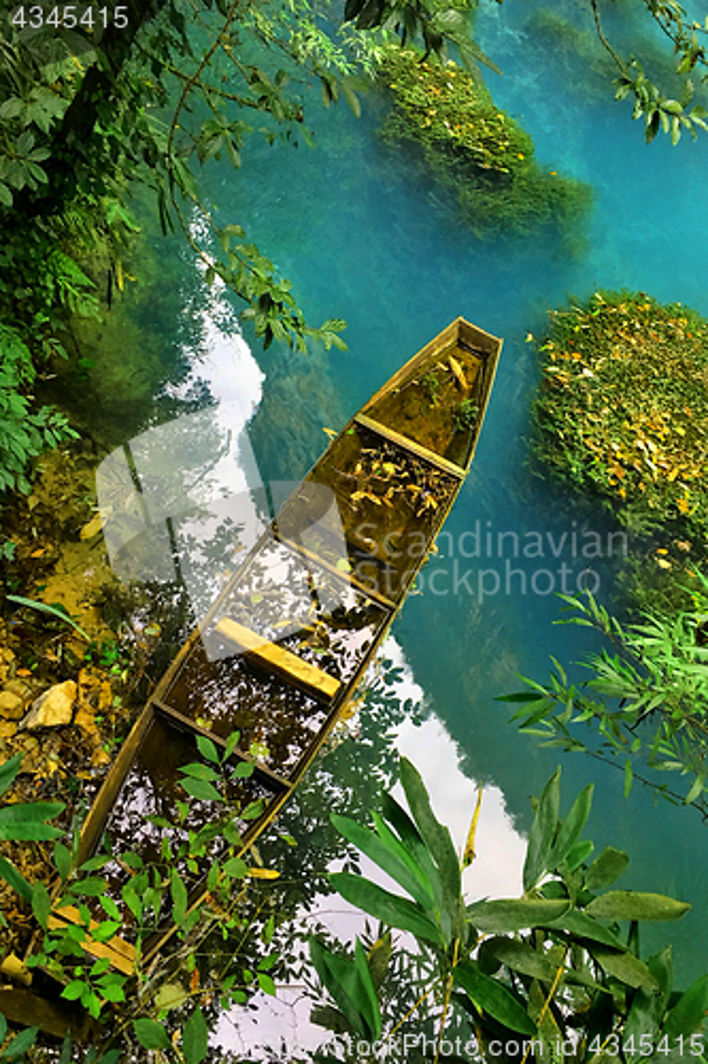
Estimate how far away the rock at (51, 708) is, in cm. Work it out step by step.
Edge pixels: (21, 721), (71, 720)
Actual size ≈ 21.6 cm
Size in pixels = sqrt((71 - 21)^2 + (721 - 720)^2) = 50 px
Focal length ≈ 620 px
Depth = focal length * actual size / size in pixels = 620 * 21.6 / 50 = 267.8 cm
